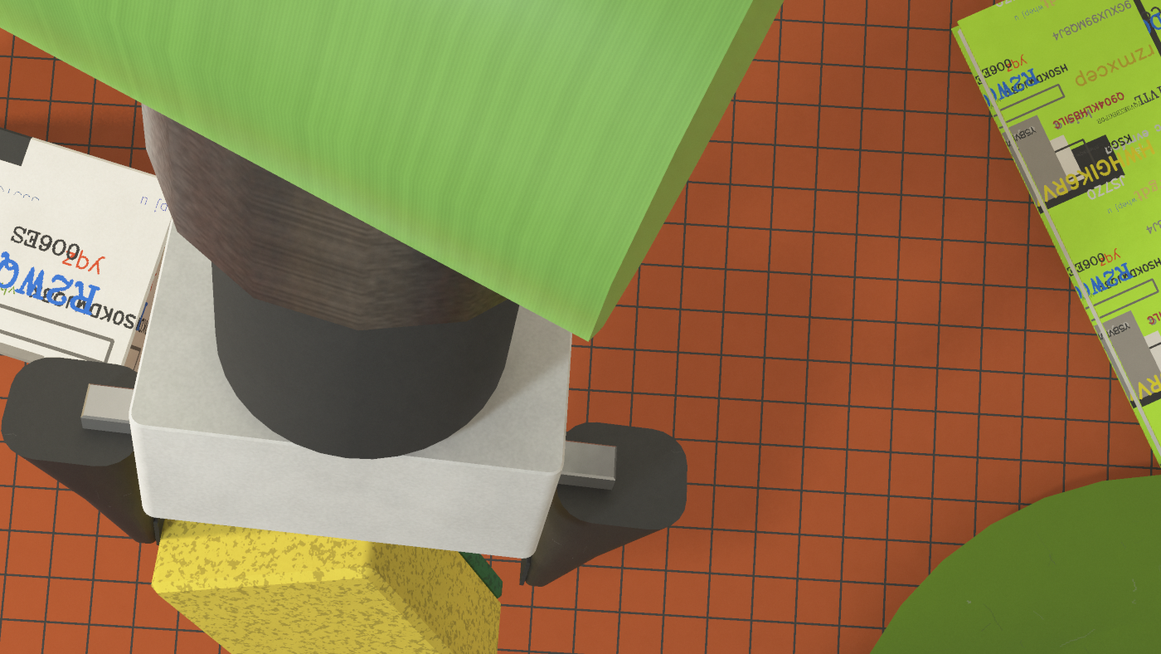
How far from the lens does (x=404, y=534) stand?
367 millimetres

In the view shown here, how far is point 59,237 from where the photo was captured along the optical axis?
1.767ft

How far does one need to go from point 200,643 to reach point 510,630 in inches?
4.38

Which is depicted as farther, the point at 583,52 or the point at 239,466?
the point at 239,466

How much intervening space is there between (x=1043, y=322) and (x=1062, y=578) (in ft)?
0.30

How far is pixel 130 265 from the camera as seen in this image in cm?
53.8

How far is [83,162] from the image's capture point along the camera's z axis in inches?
21.31

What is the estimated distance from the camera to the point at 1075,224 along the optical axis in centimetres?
61.0

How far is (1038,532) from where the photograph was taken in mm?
595

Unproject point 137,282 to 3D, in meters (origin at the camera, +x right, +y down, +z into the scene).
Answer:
(-0.141, -0.014, 0.537)

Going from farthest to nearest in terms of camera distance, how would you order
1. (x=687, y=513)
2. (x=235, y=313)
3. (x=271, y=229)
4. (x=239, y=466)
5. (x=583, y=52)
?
(x=687, y=513) → (x=239, y=466) → (x=235, y=313) → (x=271, y=229) → (x=583, y=52)

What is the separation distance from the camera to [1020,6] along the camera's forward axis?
2.030ft

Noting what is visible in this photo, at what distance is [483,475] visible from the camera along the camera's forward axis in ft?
1.12

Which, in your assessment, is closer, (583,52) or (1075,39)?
(583,52)

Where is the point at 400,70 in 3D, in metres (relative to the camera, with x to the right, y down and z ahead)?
(-0.021, -0.029, 0.194)

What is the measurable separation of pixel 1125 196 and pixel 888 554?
15.6 cm

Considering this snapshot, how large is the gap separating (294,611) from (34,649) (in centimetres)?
21.9

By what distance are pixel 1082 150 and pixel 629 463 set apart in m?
0.29

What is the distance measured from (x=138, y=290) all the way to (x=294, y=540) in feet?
0.50

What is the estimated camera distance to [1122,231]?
24.02 inches

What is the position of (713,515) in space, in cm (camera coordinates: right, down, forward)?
(4.8, 6.8, 61.0)

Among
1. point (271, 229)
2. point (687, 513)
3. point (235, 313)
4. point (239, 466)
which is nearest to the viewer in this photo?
point (271, 229)
